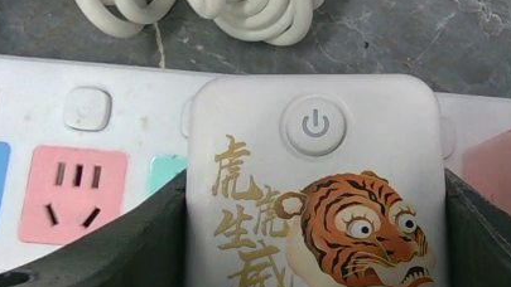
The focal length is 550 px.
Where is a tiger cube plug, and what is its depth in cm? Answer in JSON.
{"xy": [317, 261], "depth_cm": 11.0}
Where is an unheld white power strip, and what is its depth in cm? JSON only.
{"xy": [30, 145], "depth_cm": 19.2}
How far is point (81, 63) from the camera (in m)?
0.199
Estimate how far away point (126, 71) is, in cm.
20.0
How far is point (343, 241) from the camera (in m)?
0.111
